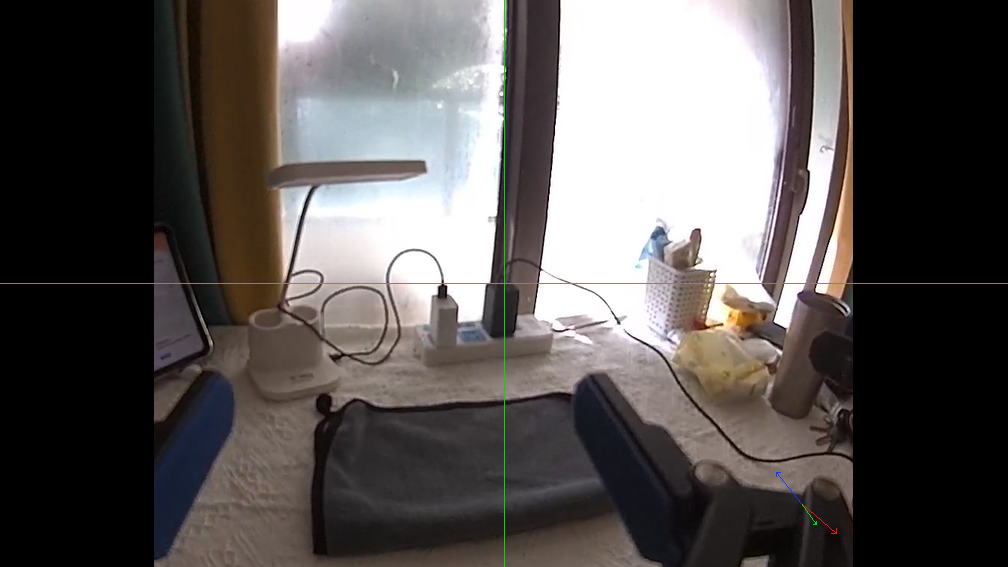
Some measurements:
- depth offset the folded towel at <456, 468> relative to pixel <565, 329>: -0.322 m
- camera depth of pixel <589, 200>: 0.842 m
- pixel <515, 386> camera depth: 0.569 m
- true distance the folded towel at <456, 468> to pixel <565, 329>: 0.363 m
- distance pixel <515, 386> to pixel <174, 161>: 0.498 m
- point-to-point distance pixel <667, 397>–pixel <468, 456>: 0.286 m
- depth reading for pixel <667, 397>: 0.565 m
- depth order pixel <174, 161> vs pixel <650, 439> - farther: pixel <174, 161>
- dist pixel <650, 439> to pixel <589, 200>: 0.786 m
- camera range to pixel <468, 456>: 0.422 m
